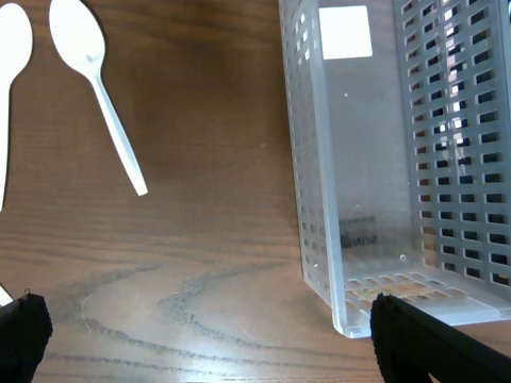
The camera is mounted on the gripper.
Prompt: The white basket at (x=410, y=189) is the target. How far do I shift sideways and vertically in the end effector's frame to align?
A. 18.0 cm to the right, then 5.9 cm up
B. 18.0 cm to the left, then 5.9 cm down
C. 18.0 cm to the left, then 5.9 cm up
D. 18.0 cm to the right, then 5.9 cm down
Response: D. 18.0 cm to the right, then 5.9 cm down

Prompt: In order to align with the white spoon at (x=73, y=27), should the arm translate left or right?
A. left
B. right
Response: A. left

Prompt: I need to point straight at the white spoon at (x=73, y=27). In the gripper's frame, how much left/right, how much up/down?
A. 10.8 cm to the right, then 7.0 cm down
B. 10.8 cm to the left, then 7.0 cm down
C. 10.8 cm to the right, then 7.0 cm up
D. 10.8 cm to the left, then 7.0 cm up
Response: D. 10.8 cm to the left, then 7.0 cm up

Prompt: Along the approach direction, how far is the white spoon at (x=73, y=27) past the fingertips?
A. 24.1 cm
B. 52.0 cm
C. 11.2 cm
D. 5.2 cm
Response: A. 24.1 cm

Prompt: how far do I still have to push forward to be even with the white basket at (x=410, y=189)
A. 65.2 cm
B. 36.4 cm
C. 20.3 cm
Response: C. 20.3 cm

